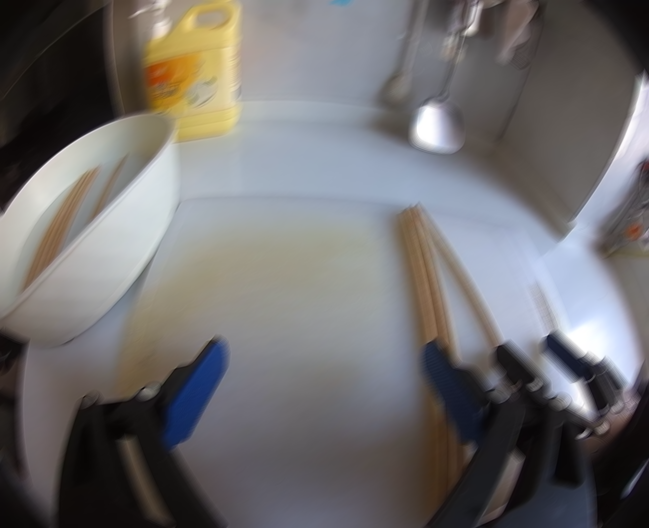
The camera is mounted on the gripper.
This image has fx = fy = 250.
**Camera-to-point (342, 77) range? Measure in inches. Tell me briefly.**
Roughly 12.7 in.

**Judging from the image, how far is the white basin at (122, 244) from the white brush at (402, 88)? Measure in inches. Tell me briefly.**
approx 17.4 in

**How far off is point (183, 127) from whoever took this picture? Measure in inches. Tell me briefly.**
10.9 in.

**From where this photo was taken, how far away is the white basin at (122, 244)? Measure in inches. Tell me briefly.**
Roughly 4.7 in from the viewpoint.

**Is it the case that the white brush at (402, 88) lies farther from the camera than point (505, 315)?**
yes

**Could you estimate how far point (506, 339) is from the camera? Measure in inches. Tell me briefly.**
The depth is 6.0 in.

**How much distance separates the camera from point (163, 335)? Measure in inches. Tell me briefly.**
Approximately 5.0 in.

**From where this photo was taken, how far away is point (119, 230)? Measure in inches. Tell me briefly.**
4.4 in.

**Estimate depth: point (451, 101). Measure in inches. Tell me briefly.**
13.7 in.

